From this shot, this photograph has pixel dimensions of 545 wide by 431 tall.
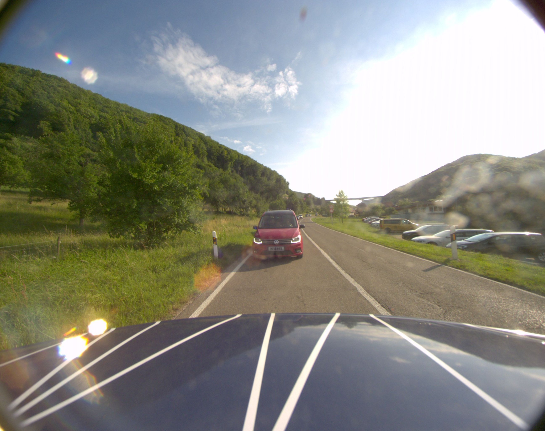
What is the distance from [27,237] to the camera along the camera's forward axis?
453 inches

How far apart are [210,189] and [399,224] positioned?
2902 centimetres

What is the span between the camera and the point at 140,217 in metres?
8.56

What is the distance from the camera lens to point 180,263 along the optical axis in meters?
6.87

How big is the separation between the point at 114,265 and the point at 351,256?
798 cm

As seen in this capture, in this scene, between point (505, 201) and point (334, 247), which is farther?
point (505, 201)

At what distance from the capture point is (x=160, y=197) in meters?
9.66

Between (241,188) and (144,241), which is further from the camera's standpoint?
(241,188)

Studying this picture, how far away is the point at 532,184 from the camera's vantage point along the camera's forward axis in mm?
19820

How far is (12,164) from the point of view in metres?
29.5

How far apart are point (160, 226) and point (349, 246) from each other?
9.40 meters

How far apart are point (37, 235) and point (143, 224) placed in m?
9.89

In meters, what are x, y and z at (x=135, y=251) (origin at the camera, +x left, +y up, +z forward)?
(6.42, -1.57, 8.87)

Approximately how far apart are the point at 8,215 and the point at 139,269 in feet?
67.9

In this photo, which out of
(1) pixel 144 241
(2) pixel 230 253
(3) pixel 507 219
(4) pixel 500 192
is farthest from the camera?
(4) pixel 500 192

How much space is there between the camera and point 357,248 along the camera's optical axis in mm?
9267

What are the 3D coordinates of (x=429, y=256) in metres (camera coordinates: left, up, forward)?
(-5.73, -1.42, 7.05)

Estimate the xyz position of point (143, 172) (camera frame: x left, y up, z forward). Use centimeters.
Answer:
(558, 191, 819)

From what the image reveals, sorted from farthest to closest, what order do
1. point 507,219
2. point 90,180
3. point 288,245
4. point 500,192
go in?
point 500,192, point 507,219, point 90,180, point 288,245

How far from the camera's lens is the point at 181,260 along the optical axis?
701 centimetres

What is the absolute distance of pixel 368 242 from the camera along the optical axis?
11.2 m

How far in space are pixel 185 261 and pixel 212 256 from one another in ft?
3.84

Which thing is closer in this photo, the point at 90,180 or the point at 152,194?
the point at 152,194
